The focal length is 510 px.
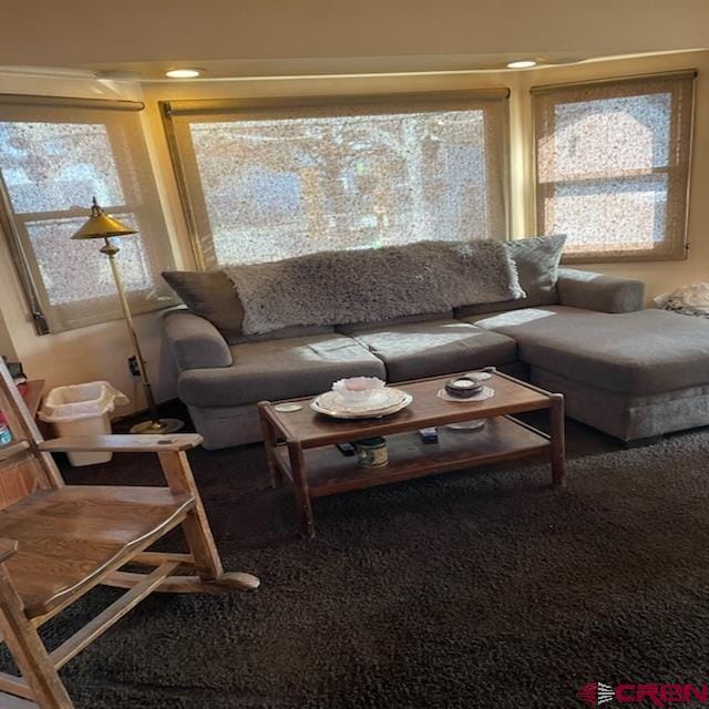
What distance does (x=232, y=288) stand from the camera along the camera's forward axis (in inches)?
121

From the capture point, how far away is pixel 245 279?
122 inches

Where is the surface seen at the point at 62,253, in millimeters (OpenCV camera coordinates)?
(-1632, -567, 2855)

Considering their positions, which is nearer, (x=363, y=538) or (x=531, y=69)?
(x=363, y=538)

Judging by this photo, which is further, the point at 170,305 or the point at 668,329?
the point at 170,305

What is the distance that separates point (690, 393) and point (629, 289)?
0.97m

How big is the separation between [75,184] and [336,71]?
5.47ft

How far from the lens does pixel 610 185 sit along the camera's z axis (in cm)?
355

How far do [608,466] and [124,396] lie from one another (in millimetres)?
2505

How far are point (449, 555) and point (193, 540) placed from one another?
0.83 m

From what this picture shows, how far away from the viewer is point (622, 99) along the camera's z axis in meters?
3.38

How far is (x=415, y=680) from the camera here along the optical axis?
1.26 m

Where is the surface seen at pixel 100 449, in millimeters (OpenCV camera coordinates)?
(-768, 286, 1543)

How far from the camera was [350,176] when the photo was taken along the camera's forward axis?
356cm

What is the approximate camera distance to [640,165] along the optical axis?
345 centimetres

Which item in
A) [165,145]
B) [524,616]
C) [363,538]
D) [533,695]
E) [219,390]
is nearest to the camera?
[533,695]

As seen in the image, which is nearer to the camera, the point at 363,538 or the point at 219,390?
the point at 363,538

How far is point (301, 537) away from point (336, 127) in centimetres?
274

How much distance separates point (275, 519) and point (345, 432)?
51 centimetres

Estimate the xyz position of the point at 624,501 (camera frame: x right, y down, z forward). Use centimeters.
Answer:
(101, 55, 191)

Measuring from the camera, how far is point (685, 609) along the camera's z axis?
1398mm

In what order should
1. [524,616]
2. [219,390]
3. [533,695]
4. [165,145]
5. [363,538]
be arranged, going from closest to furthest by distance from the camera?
[533,695] < [524,616] < [363,538] < [219,390] < [165,145]

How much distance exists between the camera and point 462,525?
1860 mm
